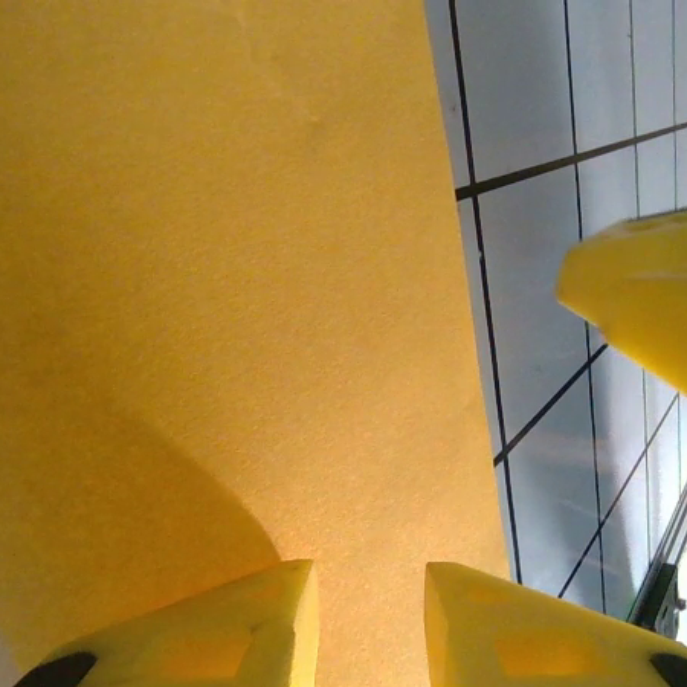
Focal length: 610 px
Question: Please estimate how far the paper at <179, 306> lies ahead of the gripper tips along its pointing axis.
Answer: 1.6 in

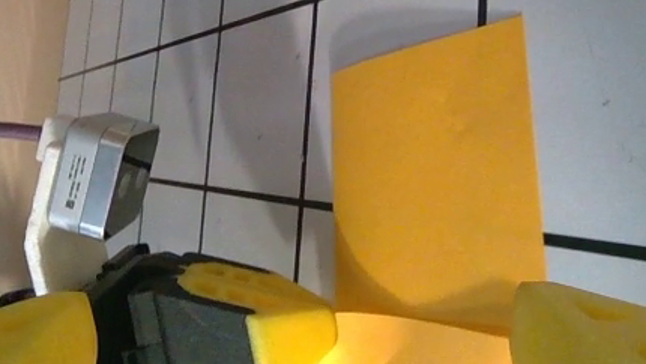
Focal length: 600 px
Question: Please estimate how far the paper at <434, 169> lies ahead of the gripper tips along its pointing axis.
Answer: 4.6 in

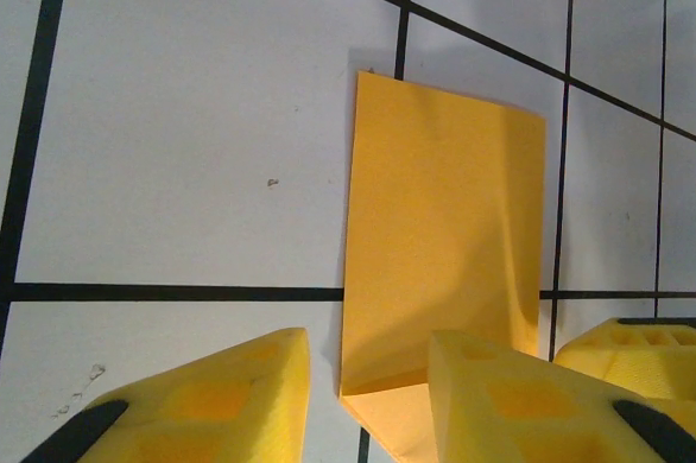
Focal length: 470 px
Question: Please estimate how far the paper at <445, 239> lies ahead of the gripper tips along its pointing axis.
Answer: 3.0 in

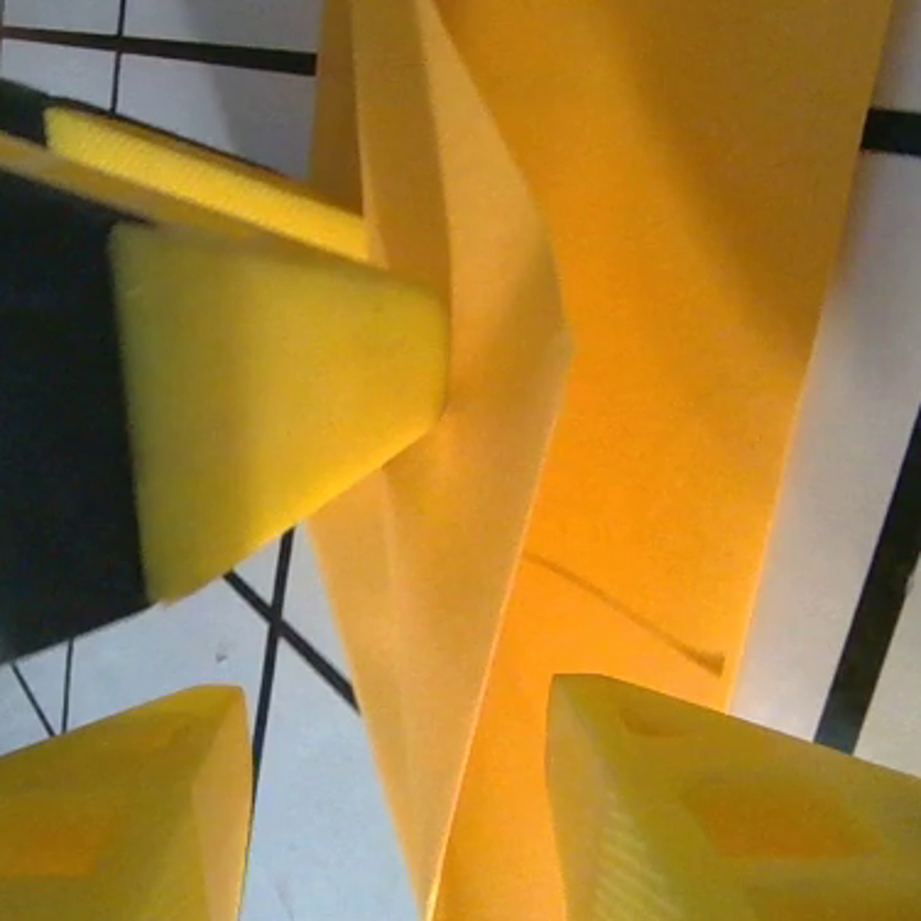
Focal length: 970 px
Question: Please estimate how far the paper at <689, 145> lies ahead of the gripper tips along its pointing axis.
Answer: 1.5 in

